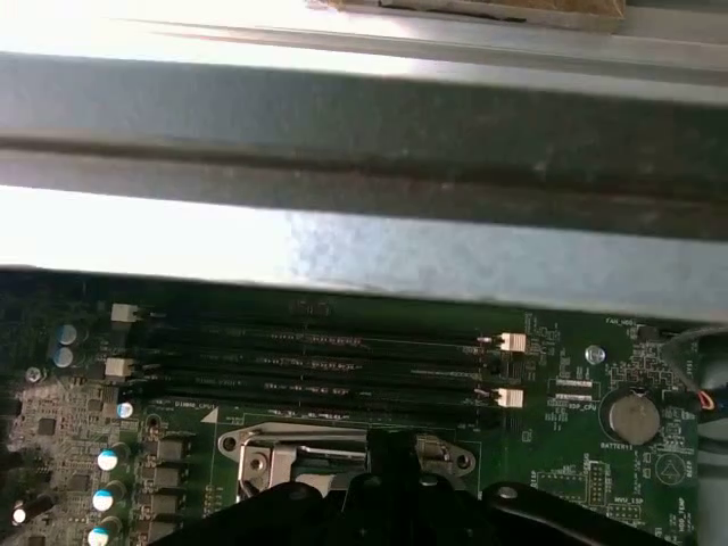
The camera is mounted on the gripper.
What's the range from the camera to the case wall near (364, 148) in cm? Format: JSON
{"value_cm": 3.8}
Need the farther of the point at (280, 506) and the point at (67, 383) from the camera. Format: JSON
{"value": "point at (67, 383)"}
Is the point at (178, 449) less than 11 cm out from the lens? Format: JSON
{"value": false}
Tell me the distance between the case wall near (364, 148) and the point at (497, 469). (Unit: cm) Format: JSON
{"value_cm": 17.6}
